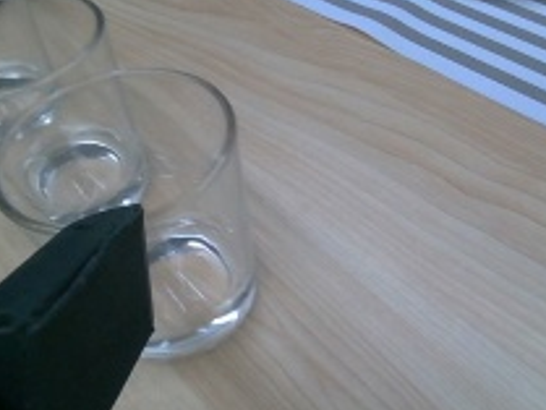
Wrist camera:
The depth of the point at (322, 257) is 0.24 meters.
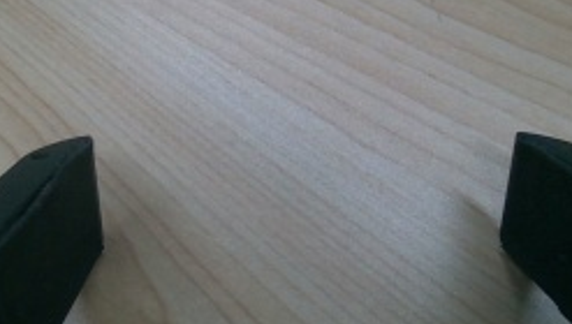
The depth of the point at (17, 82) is 0.11 meters.
